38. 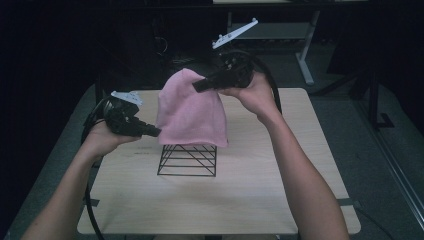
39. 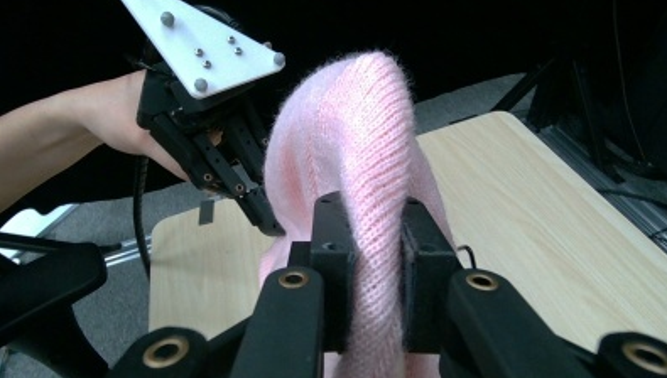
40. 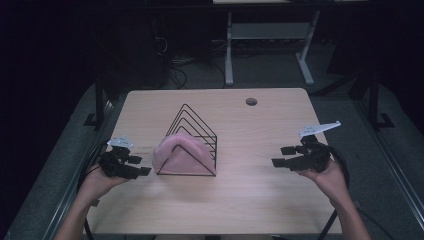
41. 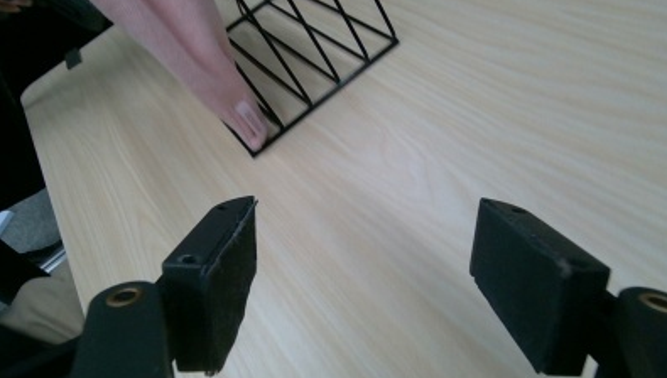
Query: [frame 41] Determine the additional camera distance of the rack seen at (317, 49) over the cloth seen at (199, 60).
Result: 0.110 metres
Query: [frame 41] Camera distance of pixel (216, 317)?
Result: 0.073 metres
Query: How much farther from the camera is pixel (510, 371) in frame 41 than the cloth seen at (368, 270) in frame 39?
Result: 0.093 metres
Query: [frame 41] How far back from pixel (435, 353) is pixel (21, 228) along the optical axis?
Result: 1.187 metres
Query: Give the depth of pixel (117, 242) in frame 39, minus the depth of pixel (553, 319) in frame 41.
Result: 1.294 metres
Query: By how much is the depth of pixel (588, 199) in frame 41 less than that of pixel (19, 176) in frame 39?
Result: 0.110 metres
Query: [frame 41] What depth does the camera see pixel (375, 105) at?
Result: 0.288 metres
